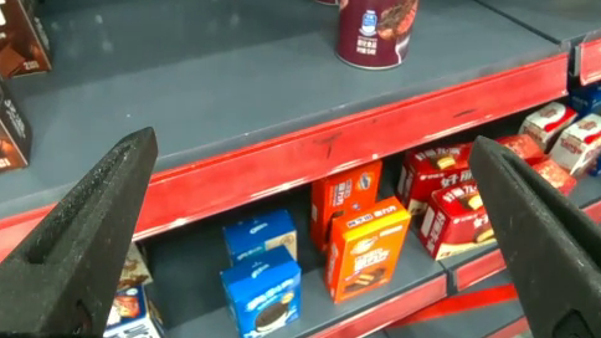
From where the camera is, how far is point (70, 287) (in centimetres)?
7.5

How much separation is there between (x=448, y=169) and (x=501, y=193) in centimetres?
62.1

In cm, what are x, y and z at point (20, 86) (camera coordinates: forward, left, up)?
(33.5, 23.9, 7.1)

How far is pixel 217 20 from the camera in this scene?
0.428 metres

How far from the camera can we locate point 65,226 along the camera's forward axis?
0.282 feet

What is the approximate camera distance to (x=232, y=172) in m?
0.289

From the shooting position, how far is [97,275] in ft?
0.288

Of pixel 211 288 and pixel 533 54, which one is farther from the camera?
pixel 211 288

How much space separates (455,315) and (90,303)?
43.97 inches

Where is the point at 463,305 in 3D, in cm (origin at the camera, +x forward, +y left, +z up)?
(102.7, -40.5, -33.8)

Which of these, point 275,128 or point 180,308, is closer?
point 275,128

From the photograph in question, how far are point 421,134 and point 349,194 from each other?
0.289m

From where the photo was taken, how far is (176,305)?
63.1 cm

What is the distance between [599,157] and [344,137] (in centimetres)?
72.4

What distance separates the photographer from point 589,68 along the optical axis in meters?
0.430

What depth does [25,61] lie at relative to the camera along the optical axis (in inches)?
13.28

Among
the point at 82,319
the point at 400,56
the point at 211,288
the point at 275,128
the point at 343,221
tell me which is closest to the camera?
the point at 82,319

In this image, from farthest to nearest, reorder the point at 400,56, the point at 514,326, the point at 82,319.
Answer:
the point at 514,326 > the point at 400,56 > the point at 82,319

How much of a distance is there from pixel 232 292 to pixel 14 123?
13.23 inches

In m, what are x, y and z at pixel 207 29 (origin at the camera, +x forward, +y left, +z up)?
(0.414, 0.095, 0.144)

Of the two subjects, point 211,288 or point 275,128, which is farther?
point 211,288

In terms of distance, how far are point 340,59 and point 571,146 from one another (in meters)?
0.569

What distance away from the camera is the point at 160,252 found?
0.691 metres
